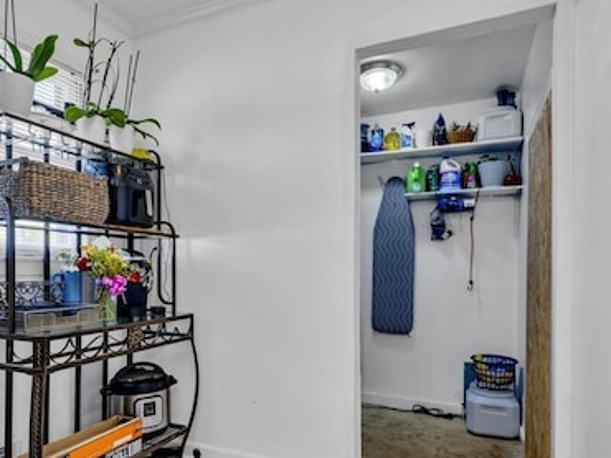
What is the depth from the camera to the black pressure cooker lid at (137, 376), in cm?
205.5
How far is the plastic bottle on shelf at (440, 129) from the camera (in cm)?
314.1
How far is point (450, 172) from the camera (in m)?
3.154
